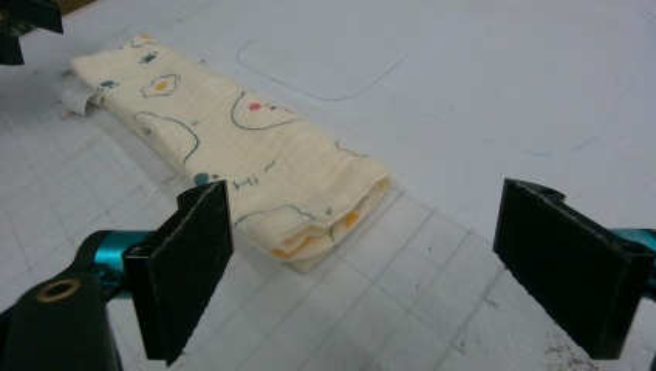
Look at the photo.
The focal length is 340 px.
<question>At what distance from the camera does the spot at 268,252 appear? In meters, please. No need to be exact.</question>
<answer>About 0.14 m from the camera.</answer>
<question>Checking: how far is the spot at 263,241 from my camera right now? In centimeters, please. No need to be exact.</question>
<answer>14 cm.</answer>
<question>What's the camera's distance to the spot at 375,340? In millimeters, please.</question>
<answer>It's roughly 135 mm from the lens.</answer>
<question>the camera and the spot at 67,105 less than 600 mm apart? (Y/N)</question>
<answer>Y</answer>
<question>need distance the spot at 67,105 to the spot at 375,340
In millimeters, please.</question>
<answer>316 mm or so.</answer>
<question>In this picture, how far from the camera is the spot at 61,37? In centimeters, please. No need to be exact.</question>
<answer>Close to 42 cm.</answer>
